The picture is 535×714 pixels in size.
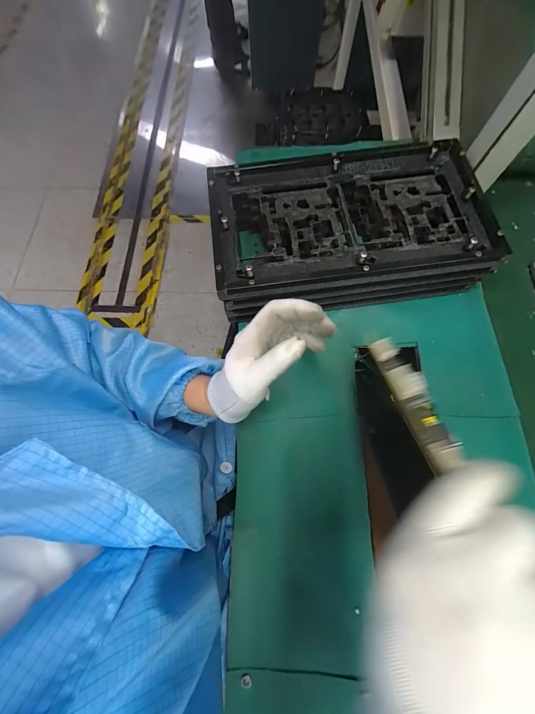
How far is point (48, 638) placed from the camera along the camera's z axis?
12.9 cm

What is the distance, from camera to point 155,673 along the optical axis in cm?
16.9

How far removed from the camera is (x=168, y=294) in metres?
1.258

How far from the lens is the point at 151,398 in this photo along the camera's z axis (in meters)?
0.299

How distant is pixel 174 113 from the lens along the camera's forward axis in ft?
5.256

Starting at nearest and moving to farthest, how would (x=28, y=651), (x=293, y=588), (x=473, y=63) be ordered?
(x=28, y=651) < (x=293, y=588) < (x=473, y=63)

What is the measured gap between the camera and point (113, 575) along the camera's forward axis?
0.165 m

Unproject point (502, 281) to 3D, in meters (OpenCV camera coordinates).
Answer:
(0.337, -0.108, 0.399)

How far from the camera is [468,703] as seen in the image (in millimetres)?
78

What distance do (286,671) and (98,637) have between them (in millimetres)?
225

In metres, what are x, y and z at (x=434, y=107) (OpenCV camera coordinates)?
(0.237, -0.355, 0.395)

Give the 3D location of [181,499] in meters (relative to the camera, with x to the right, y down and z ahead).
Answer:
(-0.073, 0.120, 0.235)

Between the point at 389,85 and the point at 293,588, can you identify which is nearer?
the point at 293,588

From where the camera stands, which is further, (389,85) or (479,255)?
(389,85)

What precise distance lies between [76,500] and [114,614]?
2.55 inches

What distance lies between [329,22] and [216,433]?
1.453m

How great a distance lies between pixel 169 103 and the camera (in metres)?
1.707

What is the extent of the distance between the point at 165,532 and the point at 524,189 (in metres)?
0.663

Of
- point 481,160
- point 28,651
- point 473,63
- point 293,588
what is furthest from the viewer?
point 473,63

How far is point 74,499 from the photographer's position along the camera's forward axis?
157mm

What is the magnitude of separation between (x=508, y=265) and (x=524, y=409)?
0.210 m

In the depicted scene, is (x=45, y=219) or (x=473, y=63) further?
(x=45, y=219)

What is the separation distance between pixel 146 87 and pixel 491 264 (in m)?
2.154
